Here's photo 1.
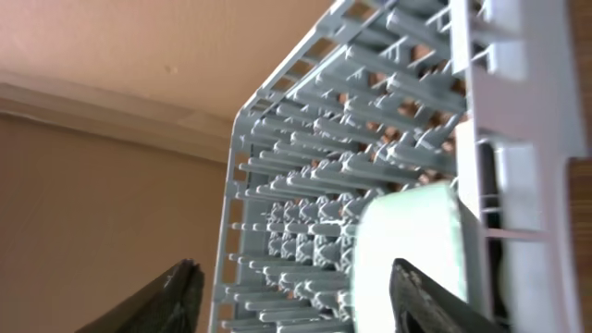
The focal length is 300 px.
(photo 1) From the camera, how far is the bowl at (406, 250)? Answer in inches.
5.6 inches
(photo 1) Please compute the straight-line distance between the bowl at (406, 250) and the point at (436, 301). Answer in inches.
3.2 inches
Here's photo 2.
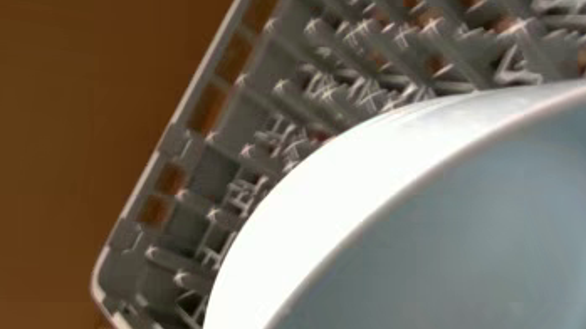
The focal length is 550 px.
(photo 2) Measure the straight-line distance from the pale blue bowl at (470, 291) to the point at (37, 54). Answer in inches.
21.0 inches
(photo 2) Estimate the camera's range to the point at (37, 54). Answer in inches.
21.6 inches
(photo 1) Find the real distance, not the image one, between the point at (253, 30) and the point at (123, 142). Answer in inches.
18.2 inches
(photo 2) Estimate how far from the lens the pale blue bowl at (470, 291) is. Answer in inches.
5.7 inches
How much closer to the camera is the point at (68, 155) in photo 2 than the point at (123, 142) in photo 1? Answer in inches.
4.2 inches
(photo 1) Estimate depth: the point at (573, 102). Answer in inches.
7.4 inches
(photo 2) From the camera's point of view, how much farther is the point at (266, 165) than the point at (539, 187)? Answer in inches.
13.7 inches
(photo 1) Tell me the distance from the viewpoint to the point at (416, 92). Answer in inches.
9.3 inches
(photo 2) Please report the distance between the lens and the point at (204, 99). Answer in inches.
19.3 inches
